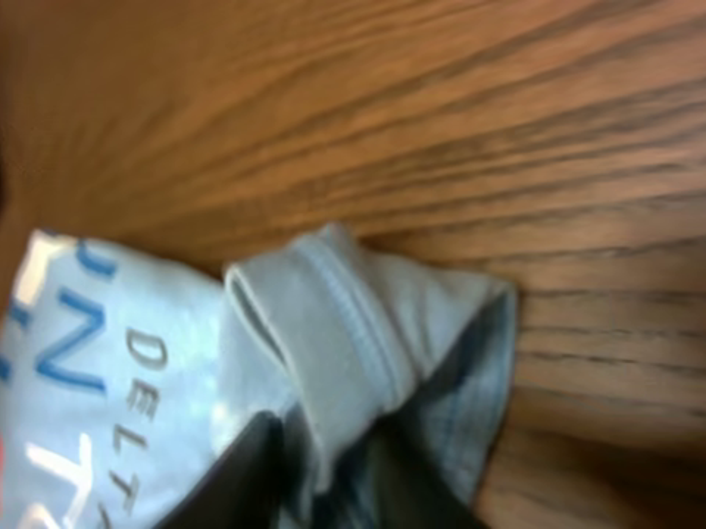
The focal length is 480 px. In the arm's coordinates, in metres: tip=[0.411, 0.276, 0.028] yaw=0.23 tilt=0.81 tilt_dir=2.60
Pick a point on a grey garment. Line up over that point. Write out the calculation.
Grey garment: pixel (383, 331)
Going straight down, the gripper lands at: (321, 437)
Error right in the picture ≈ 0.015 m
Error up in the picture ≈ 0.022 m
Picture right, in the arm's axes = (cos(yaw), sin(yaw)) = (cos(0.23), sin(0.23)) = (0.974, 0.228)
Picture up, in the arm's axes = (-sin(yaw), cos(yaw)) = (-0.228, 0.974)
Move = error right * picture right + error up * picture up = 0.015 * (0.974, 0.228) + 0.022 * (-0.228, 0.974) = (0.010, 0.025) m
Target = tip + move = (0.411, 0.276) + (0.010, 0.025) = (0.421, 0.301) m
Length of the move = sqrt(0.010^2 + 0.025^2) = 0.027 m
Lined up before the move (within 0.02 m)? 0.027 >= 0.02, so no
